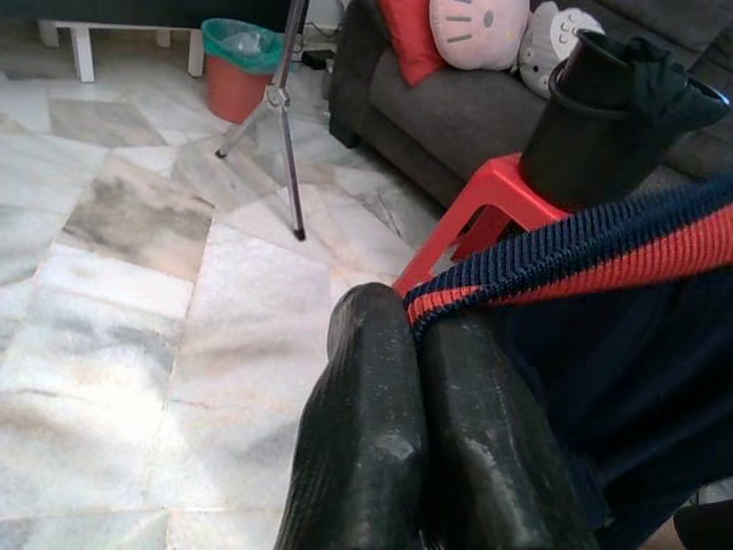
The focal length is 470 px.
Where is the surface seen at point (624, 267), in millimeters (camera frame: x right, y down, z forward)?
(38, -1, 69)

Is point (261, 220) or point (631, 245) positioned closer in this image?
point (631, 245)

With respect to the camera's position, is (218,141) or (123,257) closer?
(123,257)

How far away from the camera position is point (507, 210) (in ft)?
3.306

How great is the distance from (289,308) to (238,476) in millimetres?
396

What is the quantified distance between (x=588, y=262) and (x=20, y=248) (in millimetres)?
1171

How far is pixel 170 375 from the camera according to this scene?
0.868m

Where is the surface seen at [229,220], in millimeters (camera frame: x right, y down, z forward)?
(-379, -141, 1218)

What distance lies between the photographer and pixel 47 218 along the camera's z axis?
1025 millimetres

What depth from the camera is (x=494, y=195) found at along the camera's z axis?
40.09 inches

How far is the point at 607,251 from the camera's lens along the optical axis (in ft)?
0.227

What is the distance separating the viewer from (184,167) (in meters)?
1.310

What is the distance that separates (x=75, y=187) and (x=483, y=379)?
1314 millimetres

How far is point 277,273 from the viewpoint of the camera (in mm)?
1145

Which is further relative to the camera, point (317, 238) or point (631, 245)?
point (317, 238)

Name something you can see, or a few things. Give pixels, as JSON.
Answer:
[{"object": "red stool", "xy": [493, 206]}]

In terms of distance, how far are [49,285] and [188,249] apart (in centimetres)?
28.9

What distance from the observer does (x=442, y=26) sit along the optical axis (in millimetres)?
1282
